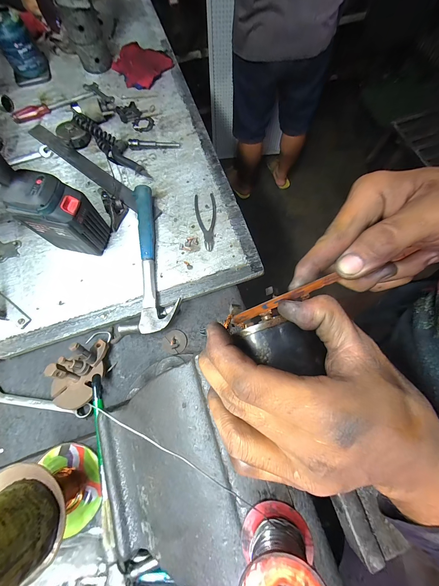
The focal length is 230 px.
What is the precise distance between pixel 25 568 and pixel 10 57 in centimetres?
108.9

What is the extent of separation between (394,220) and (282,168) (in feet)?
5.689

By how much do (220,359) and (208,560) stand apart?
0.638ft

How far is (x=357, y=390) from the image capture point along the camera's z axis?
0.115m

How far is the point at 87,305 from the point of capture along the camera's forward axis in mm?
494

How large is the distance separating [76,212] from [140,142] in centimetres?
32.6

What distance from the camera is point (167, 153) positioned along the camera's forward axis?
619 millimetres

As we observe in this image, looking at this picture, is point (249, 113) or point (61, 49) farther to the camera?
point (249, 113)

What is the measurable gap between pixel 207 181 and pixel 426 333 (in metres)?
0.535

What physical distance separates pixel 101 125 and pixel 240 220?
48.1cm

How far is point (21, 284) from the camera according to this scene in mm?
506

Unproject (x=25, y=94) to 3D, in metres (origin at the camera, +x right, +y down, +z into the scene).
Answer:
(-0.570, -0.581, 0.682)

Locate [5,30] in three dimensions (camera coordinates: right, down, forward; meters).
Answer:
(-0.573, -0.700, 0.622)

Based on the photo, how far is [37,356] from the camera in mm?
501

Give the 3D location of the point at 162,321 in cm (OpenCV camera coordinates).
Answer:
(-11.4, 5.7, 46.4)

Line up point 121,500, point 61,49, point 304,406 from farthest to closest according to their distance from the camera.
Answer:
point 61,49 → point 121,500 → point 304,406

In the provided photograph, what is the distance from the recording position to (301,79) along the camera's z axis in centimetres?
102.1

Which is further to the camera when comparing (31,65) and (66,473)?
(31,65)

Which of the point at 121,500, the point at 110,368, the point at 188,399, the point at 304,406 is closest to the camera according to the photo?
the point at 304,406

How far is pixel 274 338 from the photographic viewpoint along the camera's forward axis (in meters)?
0.157

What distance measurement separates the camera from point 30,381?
1.596 feet

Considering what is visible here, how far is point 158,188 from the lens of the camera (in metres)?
0.584

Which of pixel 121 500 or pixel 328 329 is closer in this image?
pixel 328 329
